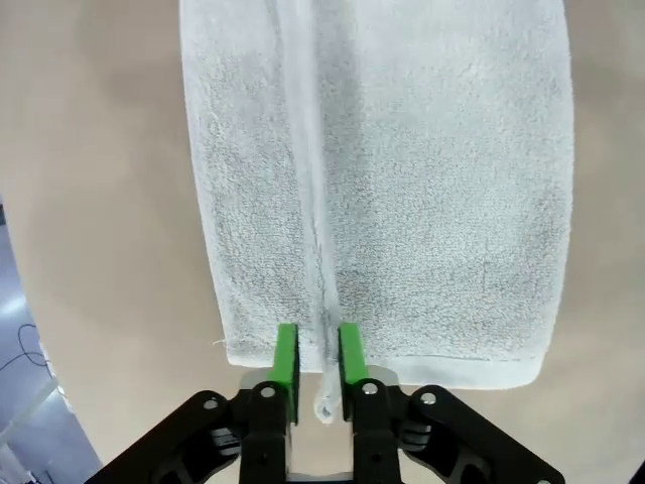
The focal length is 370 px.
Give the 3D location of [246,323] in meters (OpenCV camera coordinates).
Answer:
(-0.043, 0.043, 0.205)

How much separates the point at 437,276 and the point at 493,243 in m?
0.034

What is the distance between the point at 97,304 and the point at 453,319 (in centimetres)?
22.6

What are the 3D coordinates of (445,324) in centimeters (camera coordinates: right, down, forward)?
(6.9, 4.3, 19.3)

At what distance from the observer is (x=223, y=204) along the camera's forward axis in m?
0.183

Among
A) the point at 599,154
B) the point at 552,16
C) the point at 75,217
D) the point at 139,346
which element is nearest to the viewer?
the point at 552,16

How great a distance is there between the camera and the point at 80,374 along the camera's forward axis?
244 mm

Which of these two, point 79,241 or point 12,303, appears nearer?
point 79,241

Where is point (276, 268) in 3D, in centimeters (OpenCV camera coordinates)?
(-2.4, 1.1, 19.1)

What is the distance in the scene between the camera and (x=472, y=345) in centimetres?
19.6

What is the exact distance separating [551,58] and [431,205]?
0.331 ft

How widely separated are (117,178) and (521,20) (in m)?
0.231

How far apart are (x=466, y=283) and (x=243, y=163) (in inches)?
5.14

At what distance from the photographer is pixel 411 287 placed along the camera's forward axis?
0.615 feet

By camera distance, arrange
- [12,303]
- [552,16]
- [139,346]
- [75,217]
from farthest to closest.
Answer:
[12,303], [139,346], [75,217], [552,16]

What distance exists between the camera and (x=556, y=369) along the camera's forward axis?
197 millimetres

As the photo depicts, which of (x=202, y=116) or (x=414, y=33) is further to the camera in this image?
(x=202, y=116)

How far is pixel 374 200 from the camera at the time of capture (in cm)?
17.4

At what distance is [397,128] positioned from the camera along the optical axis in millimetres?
162

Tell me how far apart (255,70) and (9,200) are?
0.208m

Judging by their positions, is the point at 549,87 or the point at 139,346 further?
the point at 139,346

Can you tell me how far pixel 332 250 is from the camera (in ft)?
0.605

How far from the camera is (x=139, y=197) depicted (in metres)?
0.186
